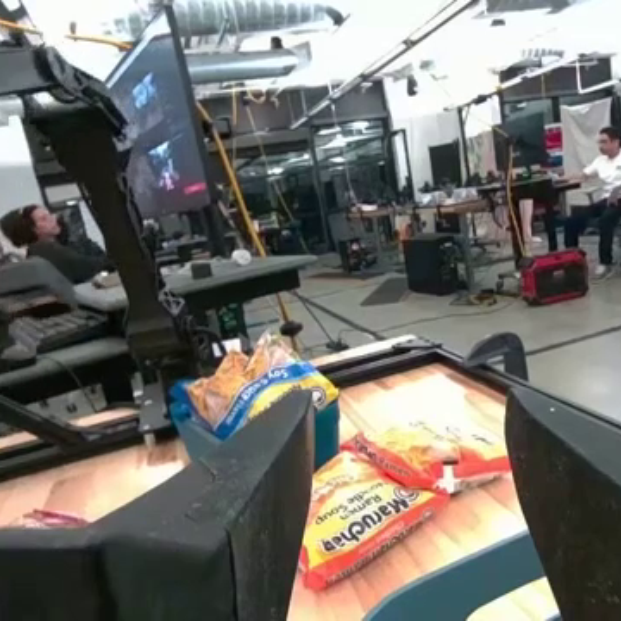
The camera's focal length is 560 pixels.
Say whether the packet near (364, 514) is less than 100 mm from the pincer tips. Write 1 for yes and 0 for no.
0
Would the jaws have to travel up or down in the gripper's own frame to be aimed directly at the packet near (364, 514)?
down
